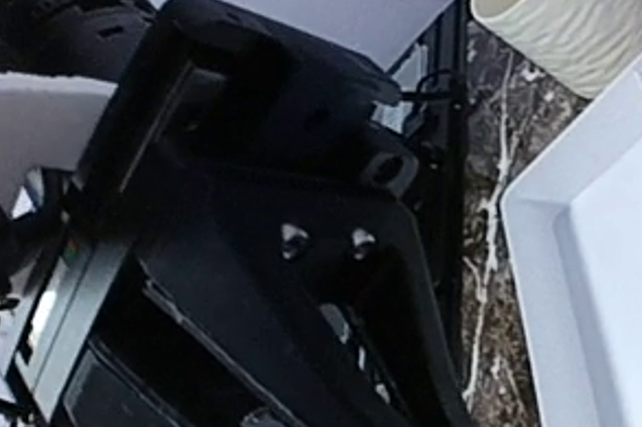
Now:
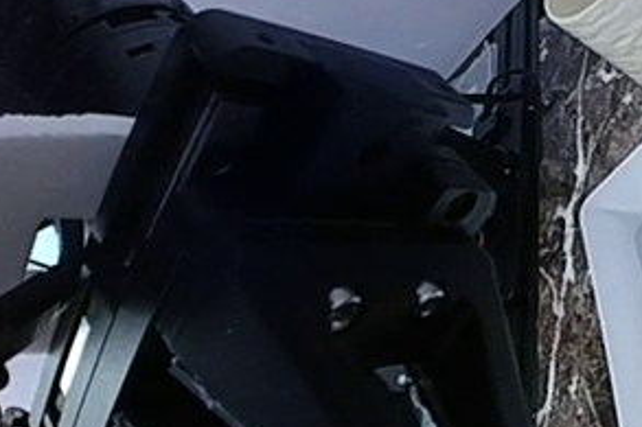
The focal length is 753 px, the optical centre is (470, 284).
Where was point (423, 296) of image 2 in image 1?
[357, 240]
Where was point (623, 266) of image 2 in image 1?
[542, 252]
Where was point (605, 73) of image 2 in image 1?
[529, 72]
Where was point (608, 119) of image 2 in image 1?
[530, 116]
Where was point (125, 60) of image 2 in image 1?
[99, 39]
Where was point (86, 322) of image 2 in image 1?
[63, 263]
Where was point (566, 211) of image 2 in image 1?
[489, 203]
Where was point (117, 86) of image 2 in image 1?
[93, 59]
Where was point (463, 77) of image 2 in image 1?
[394, 78]
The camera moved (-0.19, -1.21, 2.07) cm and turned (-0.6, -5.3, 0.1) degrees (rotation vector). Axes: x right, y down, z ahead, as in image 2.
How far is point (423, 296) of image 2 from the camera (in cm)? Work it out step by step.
Match in image 1: (357, 240)
Lens distortion: small
Without the rotation = (357, 240) rotated by (0.6, 5.3, -0.1) degrees = (427, 233)
Disparity in y = 233 - 296 = -63 px
Pixels from centre = 233 - 284 = -51 px
Depth = (focal length * move down - pixels from centre * move ahead) / disparity = (753 * (-1.21) - (-51) * 2.07) / (-63) = (-911.13 - (-105.57)) / (-63) = -805.56 / (-63) = 12.8 cm
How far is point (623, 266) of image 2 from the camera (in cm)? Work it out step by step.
Match in image 1: (542, 252)
Lens distortion: small
Without the rotation = (542, 252) rotated by (0.6, 5.3, -0.1) degrees = (613, 243)
Disparity in y = 243 - 266 = -23 px
Pixels from centre = 243 - 284 = -41 px
Depth = (focal length * move down - pixels from centre * move ahead) / disparity = (753 * (-1.21) - (-41) * 2.07) / (-23) = (-911.13 - (-84.87)) / (-23) = -826.26 / (-23) = 35.9 cm
